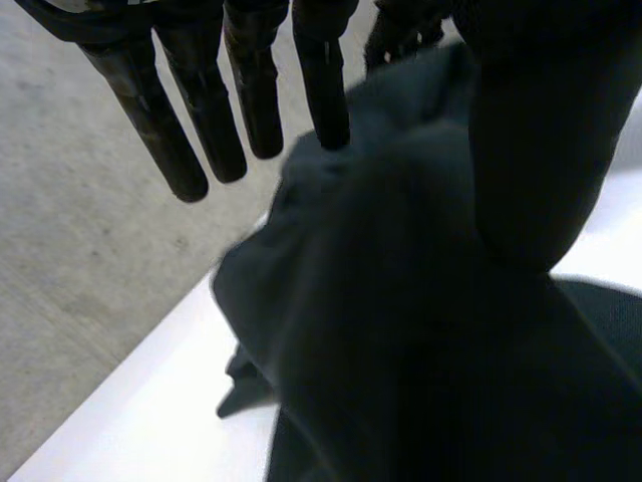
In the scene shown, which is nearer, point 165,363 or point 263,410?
point 263,410

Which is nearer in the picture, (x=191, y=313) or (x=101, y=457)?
(x=101, y=457)

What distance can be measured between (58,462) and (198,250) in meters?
0.371

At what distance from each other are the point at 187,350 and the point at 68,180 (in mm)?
350

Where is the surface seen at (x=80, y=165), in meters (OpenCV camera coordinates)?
(-0.384, -0.126, 0.621)

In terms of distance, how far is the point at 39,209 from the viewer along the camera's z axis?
0.583 m

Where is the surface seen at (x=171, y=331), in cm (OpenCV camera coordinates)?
(-22.6, 13.1, 58.7)

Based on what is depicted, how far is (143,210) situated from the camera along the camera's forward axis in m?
0.674

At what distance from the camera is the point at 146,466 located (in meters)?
0.333

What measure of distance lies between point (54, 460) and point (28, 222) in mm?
329

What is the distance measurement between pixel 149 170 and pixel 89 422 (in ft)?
1.321

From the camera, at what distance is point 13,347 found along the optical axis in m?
0.550

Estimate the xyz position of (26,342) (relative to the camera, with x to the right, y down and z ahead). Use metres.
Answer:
(-0.424, 0.141, 0.559)

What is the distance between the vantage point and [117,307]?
2.084ft

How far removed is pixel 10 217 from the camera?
56.1 centimetres

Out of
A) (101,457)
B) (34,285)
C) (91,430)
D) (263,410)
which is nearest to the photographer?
(263,410)

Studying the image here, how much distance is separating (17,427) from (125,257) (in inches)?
10.80

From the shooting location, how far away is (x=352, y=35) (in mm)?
1029

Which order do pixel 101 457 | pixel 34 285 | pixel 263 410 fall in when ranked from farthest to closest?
pixel 34 285 > pixel 101 457 > pixel 263 410

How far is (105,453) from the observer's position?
400 mm

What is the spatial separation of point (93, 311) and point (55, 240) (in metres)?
0.123

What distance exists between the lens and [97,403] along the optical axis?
54.5cm

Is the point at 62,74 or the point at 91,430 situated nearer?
the point at 91,430
